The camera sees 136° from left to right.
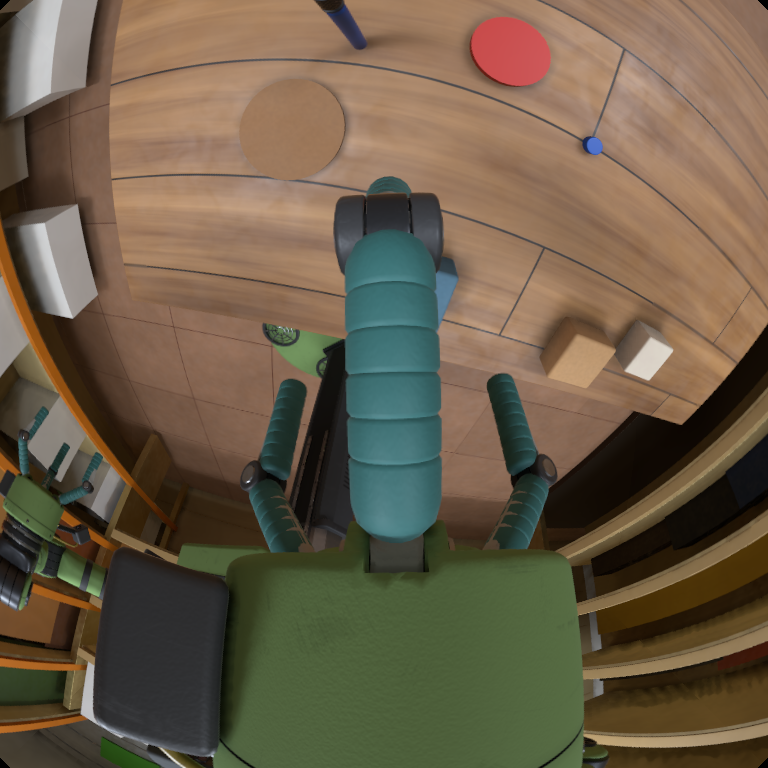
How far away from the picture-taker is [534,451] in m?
0.119

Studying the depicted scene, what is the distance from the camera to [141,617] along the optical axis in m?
0.031

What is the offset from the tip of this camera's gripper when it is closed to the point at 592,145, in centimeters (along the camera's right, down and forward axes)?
(18.2, -19.4, 5.9)

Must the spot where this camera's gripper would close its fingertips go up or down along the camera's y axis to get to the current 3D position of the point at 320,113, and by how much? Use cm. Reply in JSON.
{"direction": "up", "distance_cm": 21.1}

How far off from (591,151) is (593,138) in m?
0.013

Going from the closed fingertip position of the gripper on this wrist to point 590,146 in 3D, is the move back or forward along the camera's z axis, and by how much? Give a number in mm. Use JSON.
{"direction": "forward", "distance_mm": 60}

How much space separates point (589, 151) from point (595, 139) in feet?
0.047

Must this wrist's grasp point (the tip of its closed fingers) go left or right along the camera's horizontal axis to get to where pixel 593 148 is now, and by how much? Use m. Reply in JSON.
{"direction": "right", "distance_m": 0.184}

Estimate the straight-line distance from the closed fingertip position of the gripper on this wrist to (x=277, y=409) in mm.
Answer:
61

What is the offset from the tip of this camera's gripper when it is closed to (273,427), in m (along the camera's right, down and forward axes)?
(-0.052, 0.038, 0.000)

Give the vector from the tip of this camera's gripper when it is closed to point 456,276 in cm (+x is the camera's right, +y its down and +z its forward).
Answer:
(6.0, -7.6, 14.2)

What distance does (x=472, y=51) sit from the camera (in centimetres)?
15.1

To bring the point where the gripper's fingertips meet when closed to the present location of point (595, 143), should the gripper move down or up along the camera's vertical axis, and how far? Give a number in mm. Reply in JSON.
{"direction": "up", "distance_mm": 196}

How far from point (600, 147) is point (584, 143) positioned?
0.051 feet

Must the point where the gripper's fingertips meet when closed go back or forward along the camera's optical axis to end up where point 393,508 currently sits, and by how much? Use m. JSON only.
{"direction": "back", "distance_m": 0.091}

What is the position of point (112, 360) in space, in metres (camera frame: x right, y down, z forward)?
(-1.760, -0.152, 1.573)

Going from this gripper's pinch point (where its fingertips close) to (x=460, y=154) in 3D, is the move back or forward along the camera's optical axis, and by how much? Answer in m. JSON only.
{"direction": "forward", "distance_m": 0.097}

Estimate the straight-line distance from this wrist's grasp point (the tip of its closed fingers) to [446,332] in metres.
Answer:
0.251

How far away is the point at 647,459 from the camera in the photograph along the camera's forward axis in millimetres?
1851

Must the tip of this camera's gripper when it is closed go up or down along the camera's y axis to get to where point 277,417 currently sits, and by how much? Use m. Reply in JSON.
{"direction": "down", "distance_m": 0.034}
